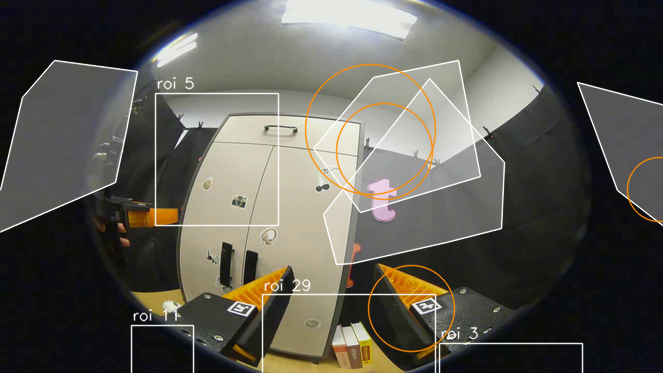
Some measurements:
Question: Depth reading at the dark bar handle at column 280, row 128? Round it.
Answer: About 0.53 meters from the camera.

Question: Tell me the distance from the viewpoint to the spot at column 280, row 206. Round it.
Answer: Roughly 0.42 meters from the viewpoint.

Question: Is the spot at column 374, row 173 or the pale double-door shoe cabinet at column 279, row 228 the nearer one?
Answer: Should be the pale double-door shoe cabinet at column 279, row 228.

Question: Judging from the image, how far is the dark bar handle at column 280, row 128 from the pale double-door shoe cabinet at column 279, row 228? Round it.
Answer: That's roughly 0.39 meters.

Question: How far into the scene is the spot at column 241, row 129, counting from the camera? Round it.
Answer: Approximately 0.52 meters.

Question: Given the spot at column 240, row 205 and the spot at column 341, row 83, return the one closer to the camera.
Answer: The closer one is the spot at column 240, row 205.

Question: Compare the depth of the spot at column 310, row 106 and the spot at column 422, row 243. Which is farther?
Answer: The spot at column 310, row 106, it's more distant.

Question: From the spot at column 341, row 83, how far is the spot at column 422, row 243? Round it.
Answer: It comes to 2.34 meters.

